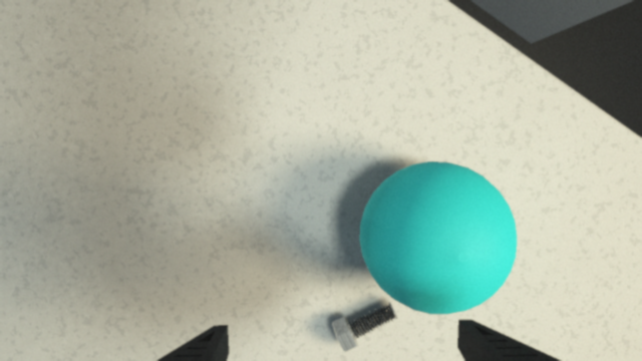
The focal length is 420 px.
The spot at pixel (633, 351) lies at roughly 0.232 meters from the camera.
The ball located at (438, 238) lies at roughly 0.154 meters from the camera.
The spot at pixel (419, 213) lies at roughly 0.159 meters from the camera.
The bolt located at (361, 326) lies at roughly 0.213 meters from the camera.
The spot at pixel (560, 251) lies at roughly 0.224 meters from the camera.
